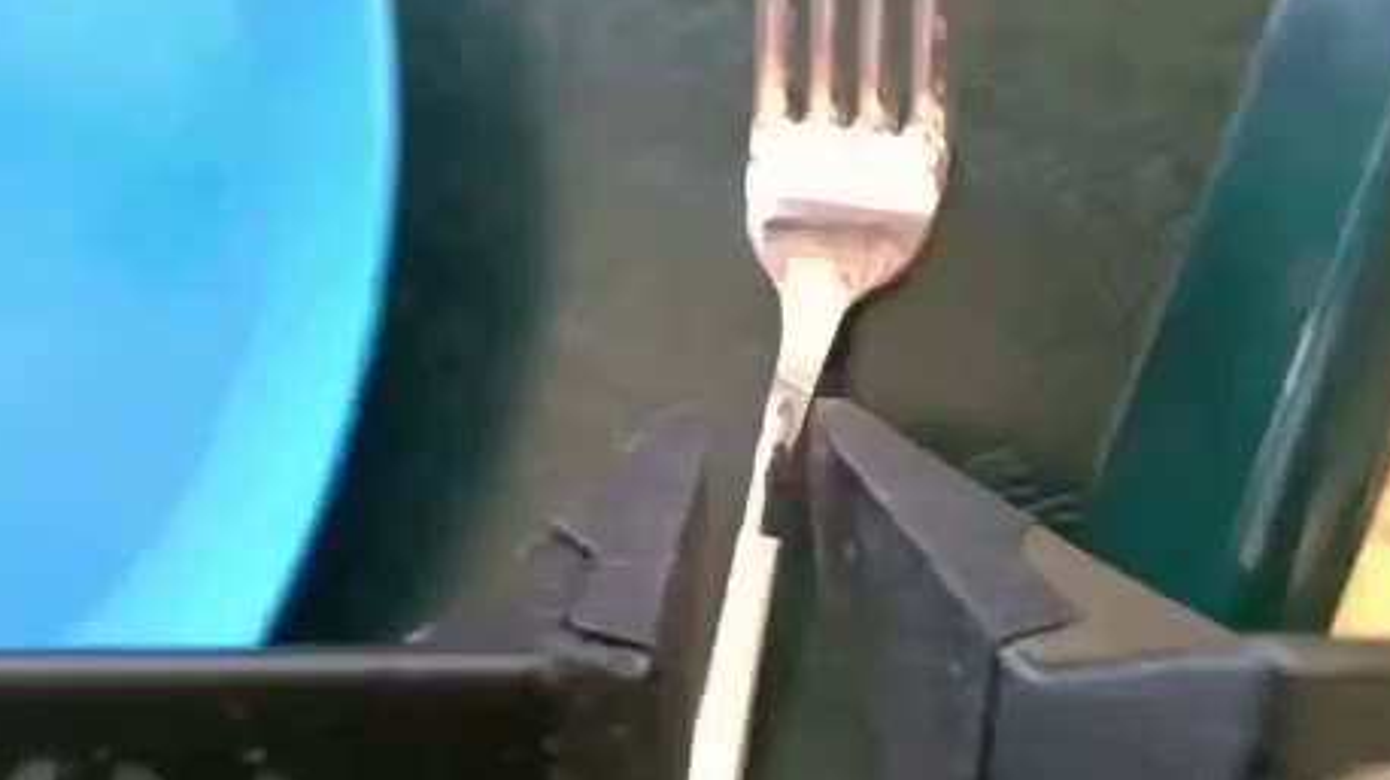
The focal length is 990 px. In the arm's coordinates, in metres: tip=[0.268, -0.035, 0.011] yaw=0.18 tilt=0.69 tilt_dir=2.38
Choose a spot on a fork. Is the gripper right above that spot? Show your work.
Fork: at (848, 165)
Going straight down, the gripper lands at: (829, 442)
Error right in the picture: about 0.004 m
Error up in the picture: about 0.036 m
Picture right, in the arm's axes = (cos(yaw), sin(yaw)) = (cos(0.18), sin(0.18)) = (0.984, 0.179)
Picture up, in the arm's axes = (-sin(yaw), cos(yaw)) = (-0.179, 0.984)
Move = error right * picture right + error up * picture up = 0.004 * (0.984, 0.179) + 0.036 * (-0.179, 0.984) = (-0.003, 0.036) m
Target = tip + move = (0.268, -0.035) + (-0.003, 0.036) = (0.265, 0.001) m
Distance to move = sqrt((-0.003)^2 + 0.036^2) = 0.036 m
Lined up (within 0.02 m)? 0.036 >= 0.02, so no
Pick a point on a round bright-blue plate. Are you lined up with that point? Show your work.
Round bright-blue plate: at (44, 107)
Going straight down, the gripper lands at: (829, 442)
Error right in the picture: about -0.159 m
Error up in the picture: about 0.066 m
Picture right, in the arm's axes = (cos(yaw), sin(yaw)) = (cos(0.18), sin(0.18)) = (0.984, 0.179)
Picture up, in the arm's axes = (-sin(yaw), cos(yaw)) = (-0.179, 0.984)
Move = error right * picture right + error up * picture up = -0.159 * (0.984, 0.179) + 0.066 * (-0.179, 0.984) = (-0.168, 0.036) m
Target = tip + move = (0.268, -0.035) + (-0.168, 0.036) = (0.100, 0.001) m
Distance to move = sqrt((-0.168)^2 + 0.036^2) = 0.172 m
Lined up (within 0.02 m)? 0.172 >= 0.02, so no
